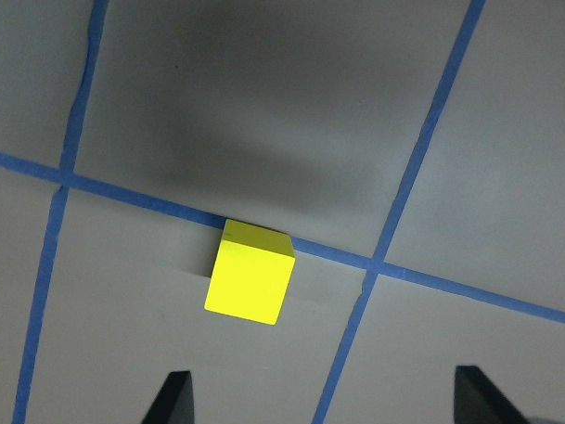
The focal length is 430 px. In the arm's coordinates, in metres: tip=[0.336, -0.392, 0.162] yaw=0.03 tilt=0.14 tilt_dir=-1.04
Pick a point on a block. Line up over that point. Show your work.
Block: at (250, 271)
Where the gripper would land: (294, 269)
Offset right in the image ≈ -0.029 m
Offset up in the image ≈ 0.000 m
Image right, in the arm's axes = (cos(yaw), sin(yaw)) = (cos(0.03), sin(0.03)) = (1.000, 0.030)
Image up, in the arm's axes = (-sin(yaw), cos(yaw)) = (-0.030, 1.000)
Move = offset right · image right + offset up · image up = -0.029 · (1.000, 0.030) + 0.000 · (-0.030, 1.000) = (-0.029, -0.001) m
Target = tip + move = (0.336, -0.392) + (-0.029, -0.001) = (0.307, -0.393) m
Length of the move = √((-0.029)² + (-0.001)²) = 0.029 m
Lined up before moving (within 0.02 m)? 0.029 ≥ 0.02, so no
